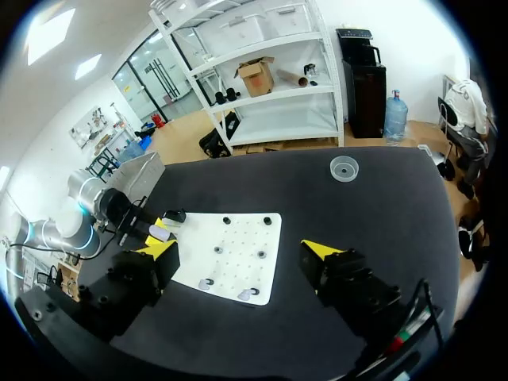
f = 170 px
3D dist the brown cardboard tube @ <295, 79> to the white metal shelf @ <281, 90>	6 inches
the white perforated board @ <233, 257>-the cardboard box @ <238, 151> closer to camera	the white perforated board
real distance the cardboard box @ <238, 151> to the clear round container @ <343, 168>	60 inches
